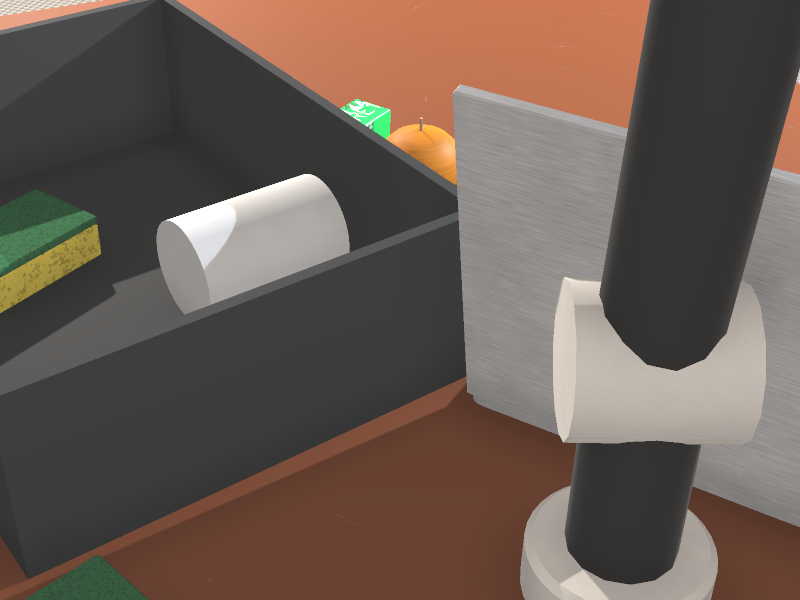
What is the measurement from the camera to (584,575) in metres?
0.603

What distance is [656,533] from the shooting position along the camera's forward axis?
58.1 cm

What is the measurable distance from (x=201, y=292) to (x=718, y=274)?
376 millimetres

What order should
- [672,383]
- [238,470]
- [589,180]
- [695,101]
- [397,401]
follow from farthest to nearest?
[397,401] > [238,470] > [589,180] > [672,383] > [695,101]

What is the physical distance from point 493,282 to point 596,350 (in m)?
0.165

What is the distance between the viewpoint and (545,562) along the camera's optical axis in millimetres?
609

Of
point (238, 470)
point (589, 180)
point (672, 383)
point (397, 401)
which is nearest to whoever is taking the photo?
point (672, 383)

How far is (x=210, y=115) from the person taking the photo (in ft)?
3.172

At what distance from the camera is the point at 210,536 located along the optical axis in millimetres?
666

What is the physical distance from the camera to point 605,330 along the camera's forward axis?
0.522 m

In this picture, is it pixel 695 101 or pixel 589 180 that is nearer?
pixel 695 101

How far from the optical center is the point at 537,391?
0.721 m

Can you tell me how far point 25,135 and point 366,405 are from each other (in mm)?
395

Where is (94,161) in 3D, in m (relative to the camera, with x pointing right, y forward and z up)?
(-0.244, 0.993, 0.111)

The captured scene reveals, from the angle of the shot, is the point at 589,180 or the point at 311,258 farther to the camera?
the point at 311,258

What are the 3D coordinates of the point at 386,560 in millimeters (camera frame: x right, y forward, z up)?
(-7, 655, -137)

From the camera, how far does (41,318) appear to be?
0.819 meters

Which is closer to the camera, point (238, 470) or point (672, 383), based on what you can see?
point (672, 383)

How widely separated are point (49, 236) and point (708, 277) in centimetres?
50.5

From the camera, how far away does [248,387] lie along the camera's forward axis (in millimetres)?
669

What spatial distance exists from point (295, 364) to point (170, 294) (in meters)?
0.193

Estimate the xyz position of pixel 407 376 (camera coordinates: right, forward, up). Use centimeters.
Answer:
(0.5, 74.7, -4.6)

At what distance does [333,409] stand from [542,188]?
193 millimetres
